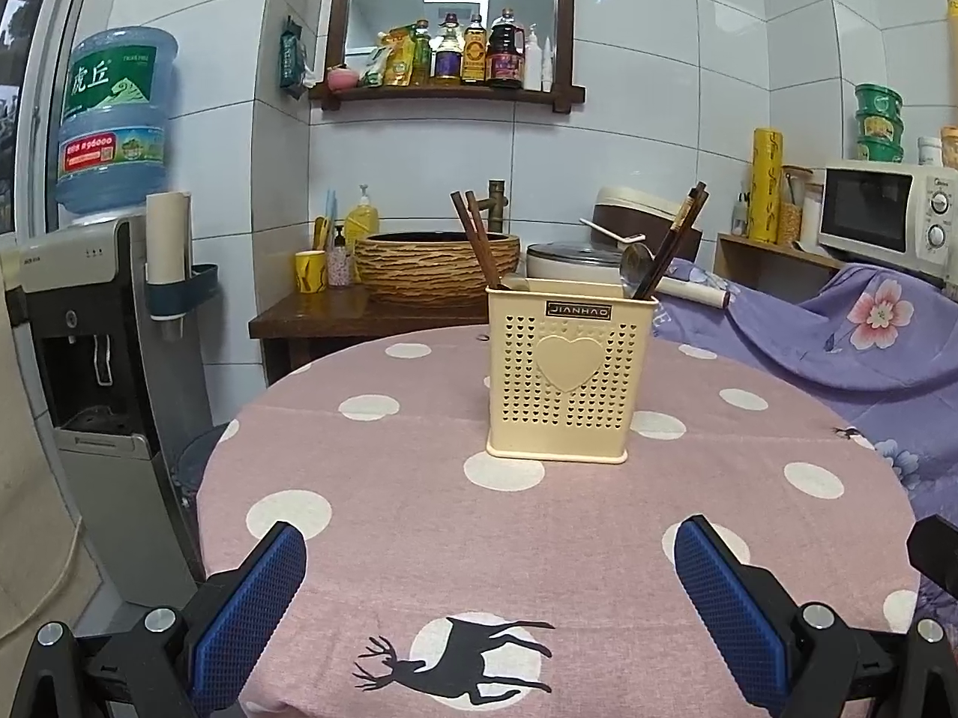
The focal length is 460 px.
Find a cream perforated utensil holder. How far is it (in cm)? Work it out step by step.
Position in the image: (570, 372)
Opposite edges: (491, 366), (640, 375)
Size in pixels = √((640 - 491)² + (375 - 366)²) = 149 px
Physical size ≈ 13.1 cm
Depth = focal length × physical size / size in pixels = 460 × 13.1 / 149 = 40.4 cm
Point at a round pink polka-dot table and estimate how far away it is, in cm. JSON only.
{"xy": [418, 561], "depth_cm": 29.8}
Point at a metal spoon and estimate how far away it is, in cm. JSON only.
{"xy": [636, 265], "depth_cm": 38.9}
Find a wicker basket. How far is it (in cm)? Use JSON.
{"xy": [433, 265], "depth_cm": 89.9}
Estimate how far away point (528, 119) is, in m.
1.176
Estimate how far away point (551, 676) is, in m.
0.215
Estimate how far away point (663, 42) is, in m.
1.080
